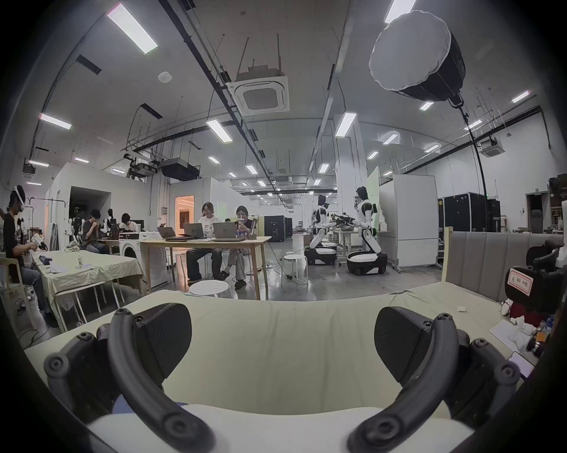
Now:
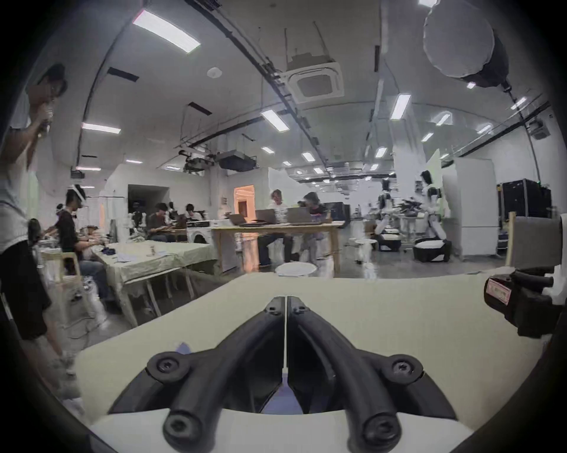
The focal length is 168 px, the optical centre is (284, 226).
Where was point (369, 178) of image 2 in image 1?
[312, 192]
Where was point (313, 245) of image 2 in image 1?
[240, 261]
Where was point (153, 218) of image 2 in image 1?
[87, 226]
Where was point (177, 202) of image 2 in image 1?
[117, 209]
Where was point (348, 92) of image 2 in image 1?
[296, 107]
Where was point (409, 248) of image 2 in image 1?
[344, 261]
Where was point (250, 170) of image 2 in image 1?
[193, 179]
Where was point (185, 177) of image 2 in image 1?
[128, 183]
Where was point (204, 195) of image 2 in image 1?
[145, 203]
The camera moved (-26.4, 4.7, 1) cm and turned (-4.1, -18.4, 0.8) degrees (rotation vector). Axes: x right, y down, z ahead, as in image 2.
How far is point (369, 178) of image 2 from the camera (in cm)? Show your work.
In image 1: (312, 192)
Lens distortion: too large to triangulate
Estimated depth ≈ 704.1 cm
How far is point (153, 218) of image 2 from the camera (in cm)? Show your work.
In image 1: (87, 226)
Lens distortion: too large to triangulate
Estimated depth ≈ 281.8 cm
